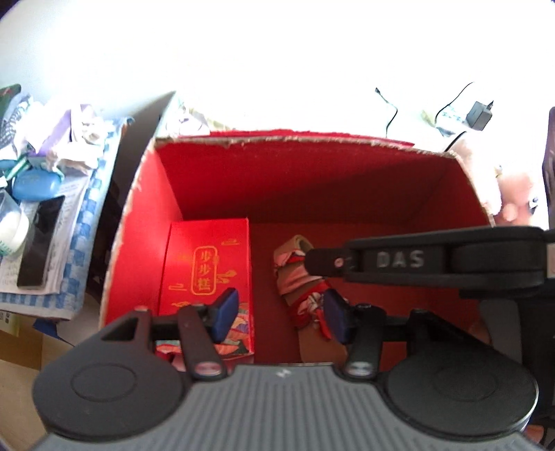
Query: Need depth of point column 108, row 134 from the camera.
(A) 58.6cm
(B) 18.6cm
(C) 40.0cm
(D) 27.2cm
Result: C
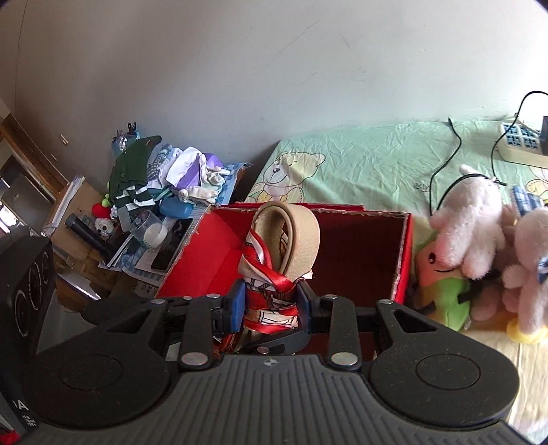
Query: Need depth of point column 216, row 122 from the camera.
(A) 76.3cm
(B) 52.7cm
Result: A
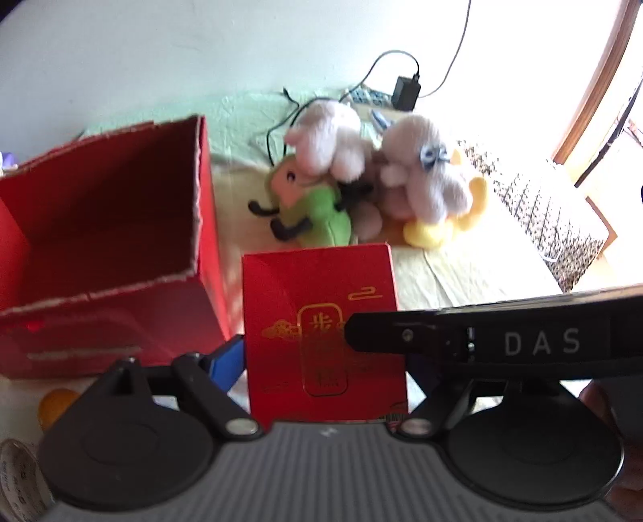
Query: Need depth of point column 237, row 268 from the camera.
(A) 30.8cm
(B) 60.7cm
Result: A
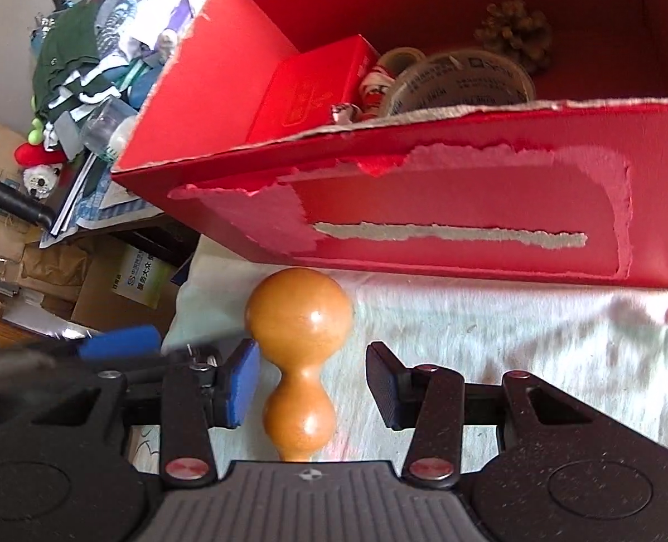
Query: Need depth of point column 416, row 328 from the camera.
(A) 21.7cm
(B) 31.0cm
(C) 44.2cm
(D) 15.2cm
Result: A
